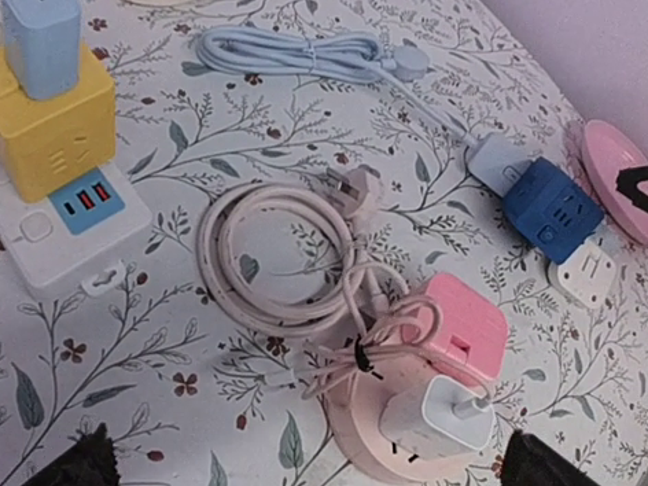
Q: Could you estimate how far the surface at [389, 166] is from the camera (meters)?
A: 0.375
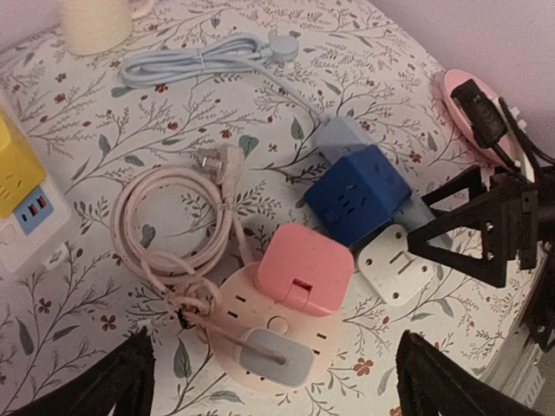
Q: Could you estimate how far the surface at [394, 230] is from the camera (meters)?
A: 0.246
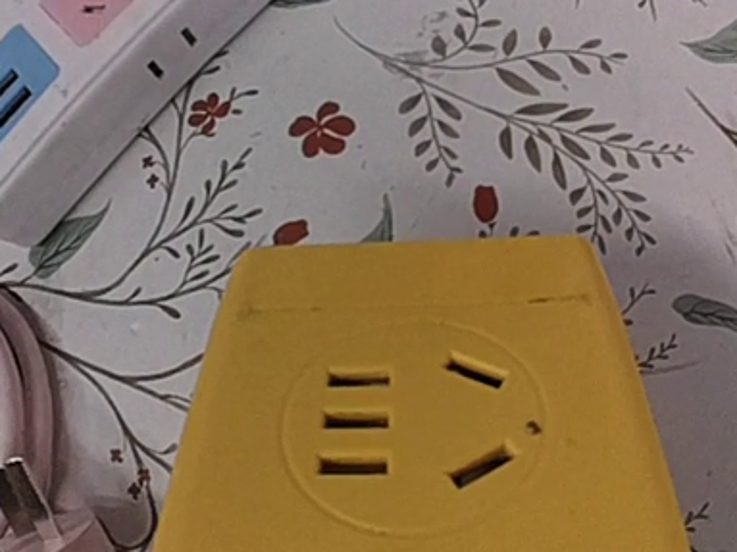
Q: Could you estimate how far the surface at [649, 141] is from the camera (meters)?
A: 0.151
